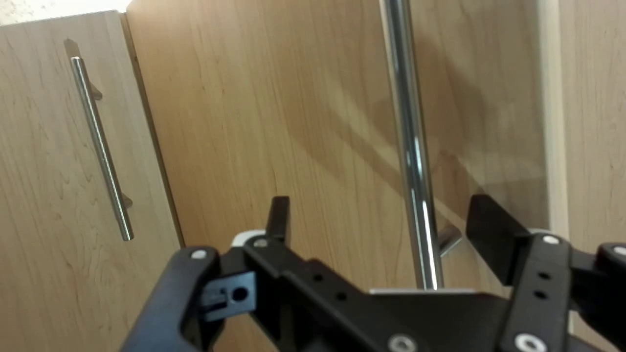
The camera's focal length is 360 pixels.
### In this picture, how far from the camera is the bar handle at (103, 147)? [meters]
Approximately 0.388m.

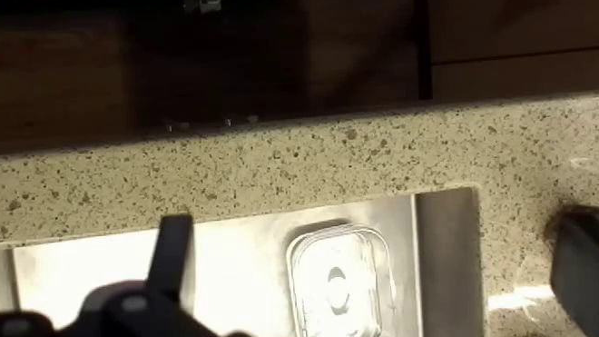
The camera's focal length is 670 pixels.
### In this picture, how far from the camera is the bench at (251, 163)? [meters]
Approximately 0.698m.

